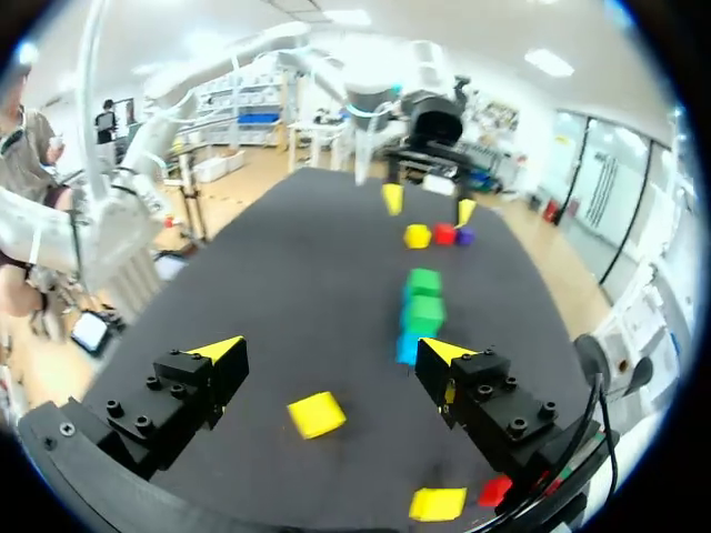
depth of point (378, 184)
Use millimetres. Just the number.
646

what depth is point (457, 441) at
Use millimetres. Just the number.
154

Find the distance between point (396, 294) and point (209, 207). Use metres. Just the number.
2.319

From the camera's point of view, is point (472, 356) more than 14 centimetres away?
Nope.

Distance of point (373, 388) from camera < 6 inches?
Nope.

